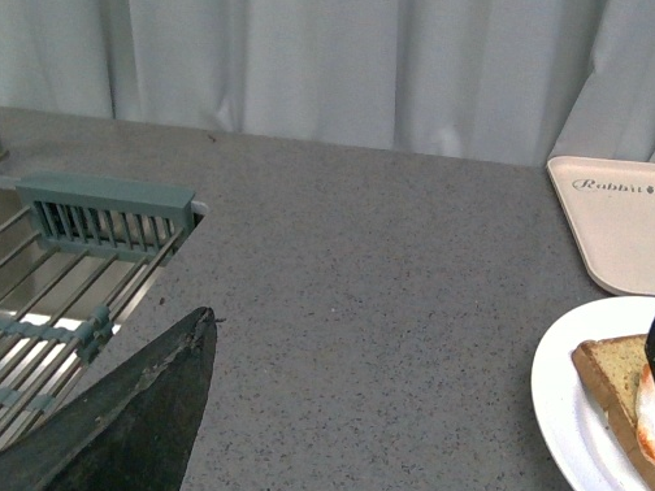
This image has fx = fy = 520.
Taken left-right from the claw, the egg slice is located 15.6 centimetres right.
